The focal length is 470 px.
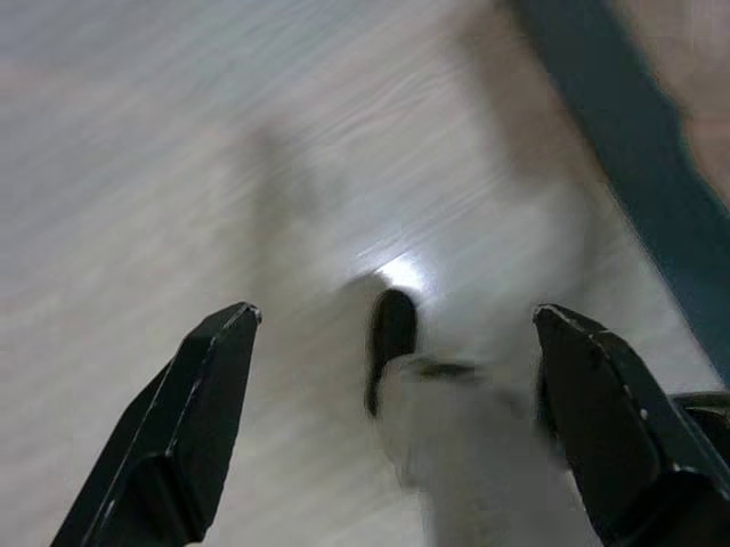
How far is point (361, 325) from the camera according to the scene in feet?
2.16

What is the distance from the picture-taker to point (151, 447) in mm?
66

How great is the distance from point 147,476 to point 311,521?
2.142 feet

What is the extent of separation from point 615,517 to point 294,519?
65.1 cm

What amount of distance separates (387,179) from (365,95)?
135 mm

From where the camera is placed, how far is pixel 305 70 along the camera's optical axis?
664mm

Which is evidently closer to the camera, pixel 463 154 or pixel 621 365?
pixel 621 365

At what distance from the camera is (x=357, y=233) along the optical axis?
2.165 ft

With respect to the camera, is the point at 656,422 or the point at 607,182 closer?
the point at 656,422

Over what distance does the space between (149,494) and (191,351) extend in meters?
0.02

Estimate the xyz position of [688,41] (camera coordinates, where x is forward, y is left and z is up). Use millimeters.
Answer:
(431, -301, 216)

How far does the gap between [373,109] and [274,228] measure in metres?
0.22

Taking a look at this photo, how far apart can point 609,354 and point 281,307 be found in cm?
60.1

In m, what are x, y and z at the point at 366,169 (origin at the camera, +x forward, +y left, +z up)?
(0.650, 0.001, 0.144)

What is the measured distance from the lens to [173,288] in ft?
2.19

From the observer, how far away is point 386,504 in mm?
641

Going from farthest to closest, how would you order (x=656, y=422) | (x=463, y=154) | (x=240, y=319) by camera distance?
(x=463, y=154) > (x=240, y=319) > (x=656, y=422)

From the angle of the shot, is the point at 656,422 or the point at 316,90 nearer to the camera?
the point at 656,422

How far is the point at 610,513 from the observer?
0.08 m

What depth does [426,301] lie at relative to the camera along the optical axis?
0.65m

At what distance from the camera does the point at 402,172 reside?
0.65 metres

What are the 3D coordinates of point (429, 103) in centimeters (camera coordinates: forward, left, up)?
(65.2, -8.7, 23.8)

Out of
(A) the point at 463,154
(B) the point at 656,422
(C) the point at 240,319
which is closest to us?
(B) the point at 656,422
